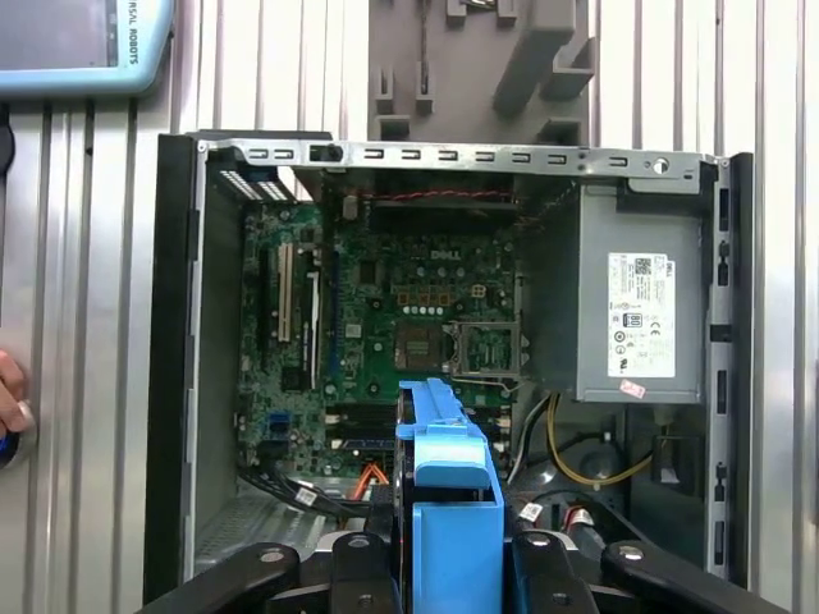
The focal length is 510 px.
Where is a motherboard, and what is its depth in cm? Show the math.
Pixel: (356, 307)
Edge pixels: (242, 333), (521, 343)
Size in the image = sqrt((521 - 242)**2 + (343 - 333)**2) = 279 px
Physical size ~ 24.4 cm
Depth = focal length * physical size / size in the image = 510 * 24.4 / 279 = 44.6 cm
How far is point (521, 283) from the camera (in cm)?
45.9
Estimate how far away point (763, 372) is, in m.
0.48
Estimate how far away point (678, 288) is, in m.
0.32
